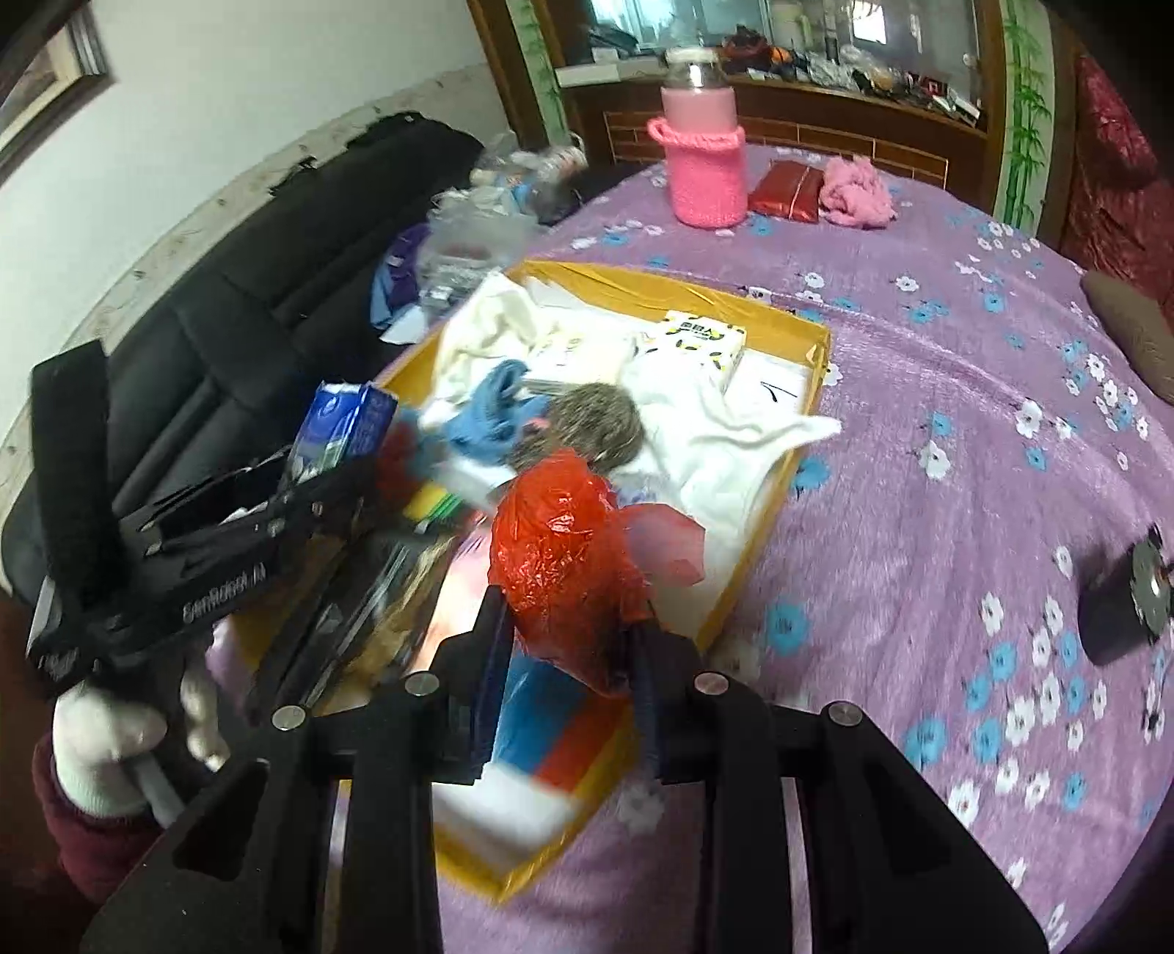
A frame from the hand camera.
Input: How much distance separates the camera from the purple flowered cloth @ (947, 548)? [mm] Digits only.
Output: 162
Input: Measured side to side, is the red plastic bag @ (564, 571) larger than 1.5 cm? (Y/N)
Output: Y.
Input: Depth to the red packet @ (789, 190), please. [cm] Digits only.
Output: 36.4
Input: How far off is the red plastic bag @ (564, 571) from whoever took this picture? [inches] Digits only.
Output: 4.4
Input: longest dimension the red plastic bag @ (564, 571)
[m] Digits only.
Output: 0.068
